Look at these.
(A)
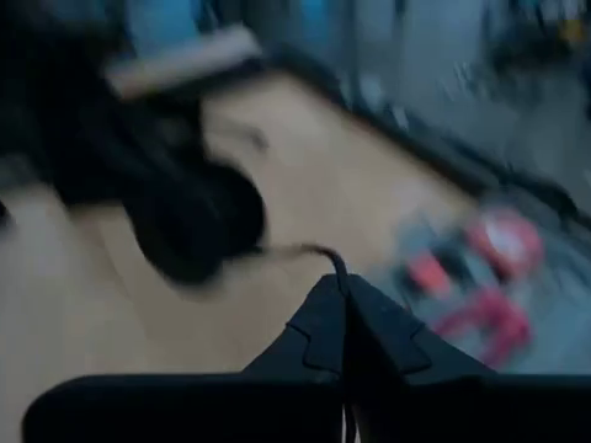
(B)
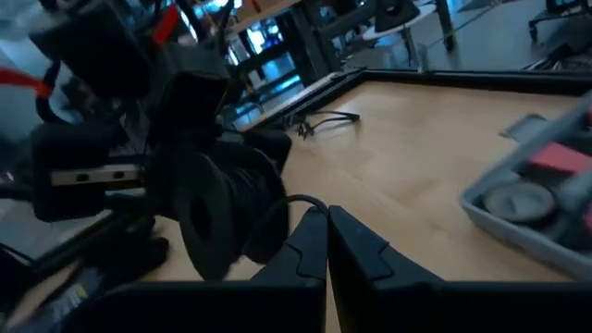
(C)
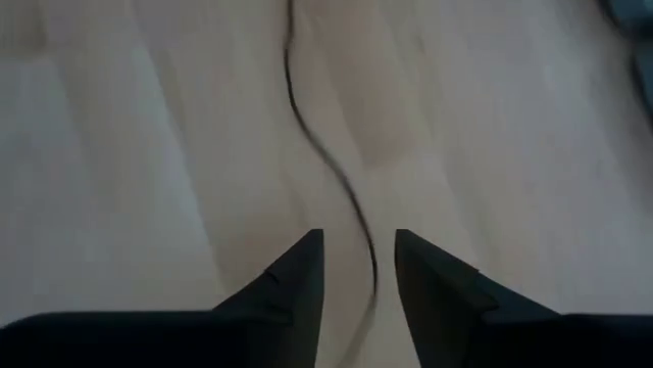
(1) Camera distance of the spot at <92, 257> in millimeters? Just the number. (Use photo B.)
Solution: 398
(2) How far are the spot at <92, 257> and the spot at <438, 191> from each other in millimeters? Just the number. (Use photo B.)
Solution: 435
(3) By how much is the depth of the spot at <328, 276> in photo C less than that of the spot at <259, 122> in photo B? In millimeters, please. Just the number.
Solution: 467
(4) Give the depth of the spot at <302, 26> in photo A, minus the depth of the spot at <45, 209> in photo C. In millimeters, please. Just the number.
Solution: 2668
